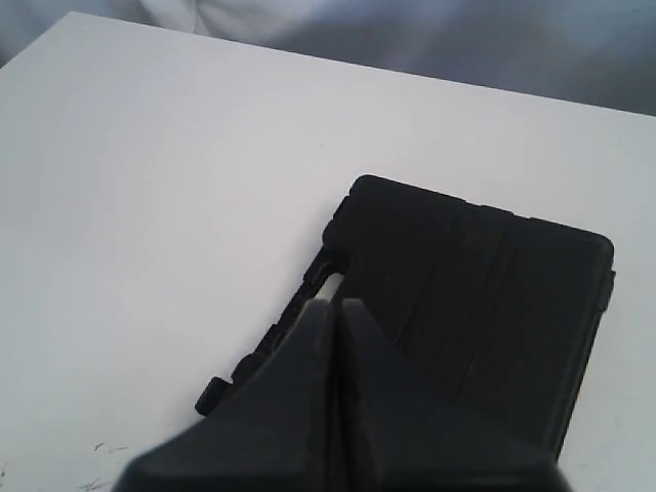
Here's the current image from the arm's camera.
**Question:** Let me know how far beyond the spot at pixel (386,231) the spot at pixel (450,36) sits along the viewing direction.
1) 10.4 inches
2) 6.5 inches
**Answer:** 1

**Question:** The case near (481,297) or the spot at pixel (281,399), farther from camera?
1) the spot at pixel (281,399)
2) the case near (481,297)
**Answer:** 2

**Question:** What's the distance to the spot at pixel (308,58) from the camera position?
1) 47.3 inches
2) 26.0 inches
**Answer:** 2

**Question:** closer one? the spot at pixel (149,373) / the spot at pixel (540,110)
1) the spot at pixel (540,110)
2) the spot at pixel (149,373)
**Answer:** 2

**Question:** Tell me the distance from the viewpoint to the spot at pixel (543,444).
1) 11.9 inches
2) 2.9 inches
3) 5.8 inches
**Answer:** 1

